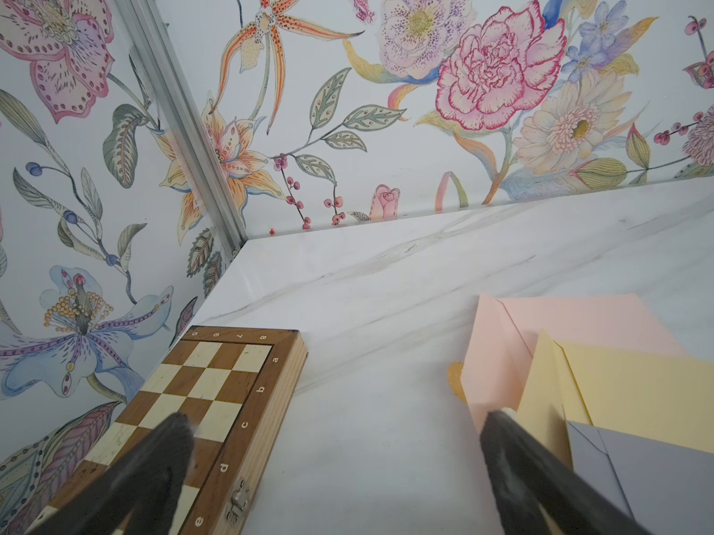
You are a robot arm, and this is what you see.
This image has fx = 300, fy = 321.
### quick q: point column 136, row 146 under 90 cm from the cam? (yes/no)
yes

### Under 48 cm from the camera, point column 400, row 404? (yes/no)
yes

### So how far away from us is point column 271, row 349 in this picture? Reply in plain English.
The depth is 25.3 cm.

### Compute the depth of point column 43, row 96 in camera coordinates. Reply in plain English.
27.8 cm, roughly.

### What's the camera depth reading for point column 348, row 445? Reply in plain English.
21.0 cm, roughly.

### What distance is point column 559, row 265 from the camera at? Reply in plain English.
Roughly 31.9 cm from the viewpoint.

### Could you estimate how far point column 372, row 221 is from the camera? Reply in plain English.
Estimated at 52.2 cm.

